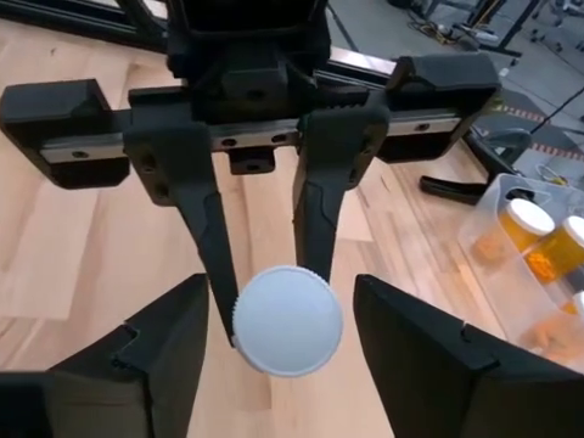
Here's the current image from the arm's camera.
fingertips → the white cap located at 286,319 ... 14 mm
